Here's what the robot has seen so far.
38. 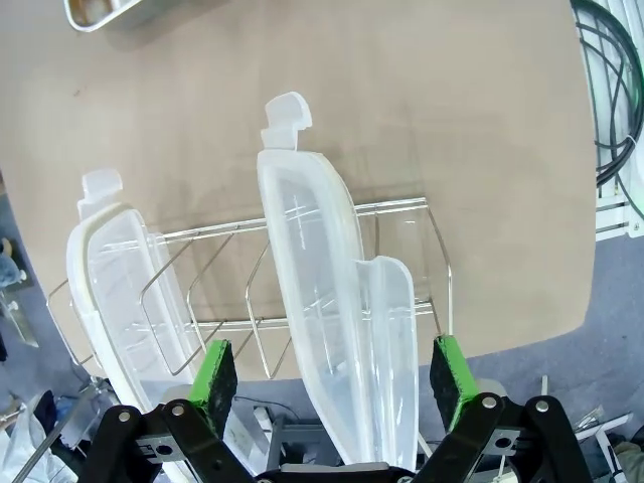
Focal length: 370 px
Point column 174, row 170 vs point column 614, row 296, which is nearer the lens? That's point column 174, row 170.
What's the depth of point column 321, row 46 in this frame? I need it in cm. Around 23.3 cm.
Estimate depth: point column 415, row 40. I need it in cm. About 22.3 cm from the camera.
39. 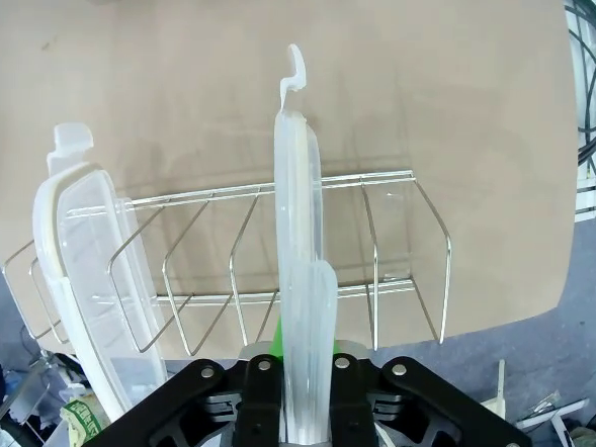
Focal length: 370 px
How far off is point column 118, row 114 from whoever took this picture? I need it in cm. Around 25.6 cm.
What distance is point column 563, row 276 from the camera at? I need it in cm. Roughly 27.7 cm from the viewpoint.
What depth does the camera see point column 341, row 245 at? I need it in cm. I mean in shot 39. 28.0 cm.
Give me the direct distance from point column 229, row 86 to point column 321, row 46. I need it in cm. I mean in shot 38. 7.4 cm
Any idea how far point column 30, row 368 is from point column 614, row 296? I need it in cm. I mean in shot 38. Just about 344.1 cm.
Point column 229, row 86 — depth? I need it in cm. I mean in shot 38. Its depth is about 25.1 cm.
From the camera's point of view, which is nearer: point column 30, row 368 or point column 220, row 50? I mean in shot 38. Should be point column 220, row 50.
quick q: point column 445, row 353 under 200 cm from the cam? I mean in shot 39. yes
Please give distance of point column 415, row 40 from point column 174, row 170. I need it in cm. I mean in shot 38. It comes to 21.1 cm.
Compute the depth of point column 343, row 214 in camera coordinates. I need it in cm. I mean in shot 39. It's about 27.1 cm away.
